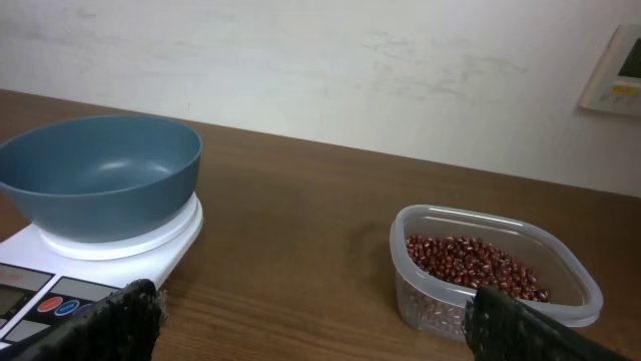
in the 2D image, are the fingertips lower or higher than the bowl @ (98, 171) lower
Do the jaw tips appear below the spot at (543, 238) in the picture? yes
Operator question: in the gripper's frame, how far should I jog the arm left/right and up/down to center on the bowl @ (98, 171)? left by 25.0 cm, down by 7.2 cm
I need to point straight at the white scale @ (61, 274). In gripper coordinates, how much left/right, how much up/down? left by 21.7 cm, down by 11.4 cm
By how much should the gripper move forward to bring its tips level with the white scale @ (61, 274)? 14.1 cm
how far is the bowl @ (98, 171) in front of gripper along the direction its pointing 26.3 cm
